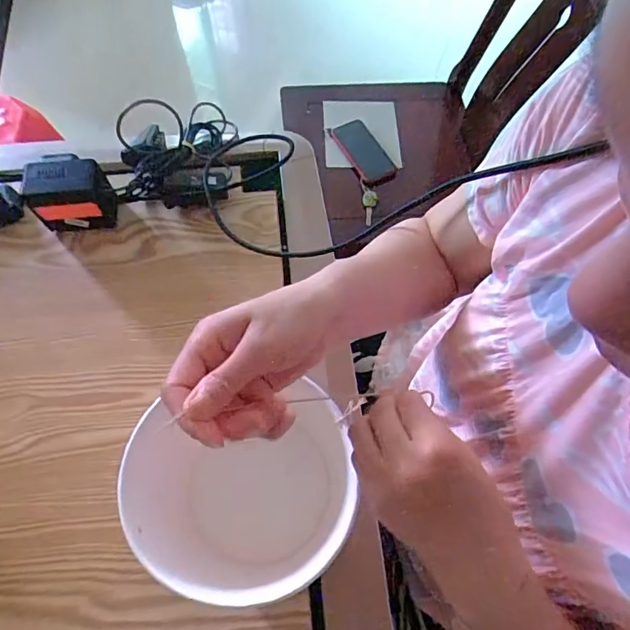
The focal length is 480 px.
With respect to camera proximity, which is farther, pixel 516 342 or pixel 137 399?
pixel 137 399

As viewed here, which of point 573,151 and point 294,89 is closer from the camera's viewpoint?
point 573,151

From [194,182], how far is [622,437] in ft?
1.614

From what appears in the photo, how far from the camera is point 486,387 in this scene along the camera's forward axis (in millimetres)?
362

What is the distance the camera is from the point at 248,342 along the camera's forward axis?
27.1 cm

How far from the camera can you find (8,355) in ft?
1.667

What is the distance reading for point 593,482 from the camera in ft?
0.935

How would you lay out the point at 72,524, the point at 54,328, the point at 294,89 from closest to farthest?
1. the point at 72,524
2. the point at 54,328
3. the point at 294,89

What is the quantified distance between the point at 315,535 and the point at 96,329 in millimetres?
312

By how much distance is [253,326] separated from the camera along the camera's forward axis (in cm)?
27.6

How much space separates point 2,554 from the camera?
0.430 meters

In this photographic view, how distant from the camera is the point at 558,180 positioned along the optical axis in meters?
0.285

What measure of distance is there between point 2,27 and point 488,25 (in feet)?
6.873

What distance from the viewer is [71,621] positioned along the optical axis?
410mm

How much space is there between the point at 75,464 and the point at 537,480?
40.6cm

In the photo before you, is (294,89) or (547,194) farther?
(294,89)

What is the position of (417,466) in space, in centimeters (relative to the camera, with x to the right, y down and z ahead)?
(5.6, 8.3, 26.4)

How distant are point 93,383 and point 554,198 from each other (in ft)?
1.478

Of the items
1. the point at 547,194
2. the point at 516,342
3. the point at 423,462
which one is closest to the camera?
the point at 423,462

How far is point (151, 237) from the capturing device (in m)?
0.562

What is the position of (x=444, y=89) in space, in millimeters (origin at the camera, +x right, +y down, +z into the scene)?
(292, -509, 1080)

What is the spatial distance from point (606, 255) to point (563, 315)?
0.043 m

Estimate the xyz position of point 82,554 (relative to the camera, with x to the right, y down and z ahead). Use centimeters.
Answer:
(-20.9, 21.5, 43.1)
